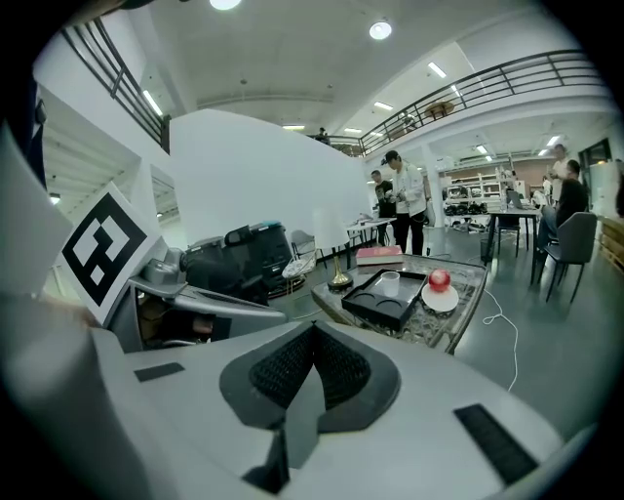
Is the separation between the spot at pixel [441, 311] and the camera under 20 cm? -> No.
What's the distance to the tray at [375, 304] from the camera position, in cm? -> About 45.7 cm.
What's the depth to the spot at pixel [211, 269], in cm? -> About 92.7 cm.
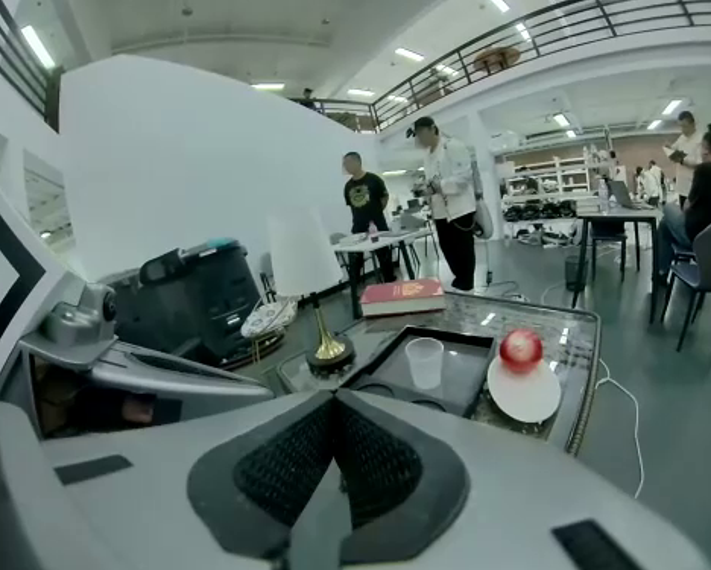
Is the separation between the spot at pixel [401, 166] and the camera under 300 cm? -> No.
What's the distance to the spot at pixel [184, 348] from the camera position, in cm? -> About 81.8 cm.
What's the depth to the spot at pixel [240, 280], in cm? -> About 170.9 cm.
